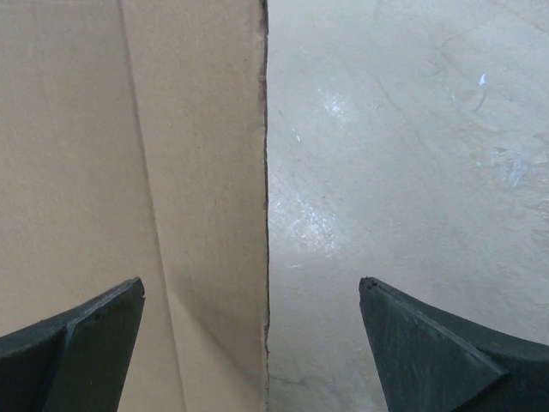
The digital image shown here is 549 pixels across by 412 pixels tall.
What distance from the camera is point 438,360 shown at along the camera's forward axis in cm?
8.4

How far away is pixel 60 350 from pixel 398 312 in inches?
3.50

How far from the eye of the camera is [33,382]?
0.246 ft

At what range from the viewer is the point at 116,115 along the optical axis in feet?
0.468

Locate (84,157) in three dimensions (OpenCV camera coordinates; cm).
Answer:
(-8.2, -2.1, 15.5)

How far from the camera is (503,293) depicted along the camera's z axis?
0.636 feet

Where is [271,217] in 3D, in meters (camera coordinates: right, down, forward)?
(-0.003, 0.008, 0.269)

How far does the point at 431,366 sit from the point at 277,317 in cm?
16.1

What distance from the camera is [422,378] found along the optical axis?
0.091 metres

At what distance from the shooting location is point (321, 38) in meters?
0.311

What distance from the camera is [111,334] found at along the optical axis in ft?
0.374

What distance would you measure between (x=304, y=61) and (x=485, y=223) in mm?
188

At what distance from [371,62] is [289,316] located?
19.2 centimetres

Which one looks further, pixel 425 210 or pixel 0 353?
pixel 425 210

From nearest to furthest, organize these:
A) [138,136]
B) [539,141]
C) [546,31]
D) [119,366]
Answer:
[119,366], [138,136], [539,141], [546,31]

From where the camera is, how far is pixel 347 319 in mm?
221

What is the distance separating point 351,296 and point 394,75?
0.516 feet

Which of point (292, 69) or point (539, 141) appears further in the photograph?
point (292, 69)

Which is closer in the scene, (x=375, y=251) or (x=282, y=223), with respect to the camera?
(x=375, y=251)

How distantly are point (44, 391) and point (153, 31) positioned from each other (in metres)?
0.110

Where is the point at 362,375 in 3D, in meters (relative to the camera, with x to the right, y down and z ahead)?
(0.048, 0.094, 0.207)

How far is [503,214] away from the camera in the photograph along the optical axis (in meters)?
0.207

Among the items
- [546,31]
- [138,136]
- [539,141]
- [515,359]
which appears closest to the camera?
[515,359]
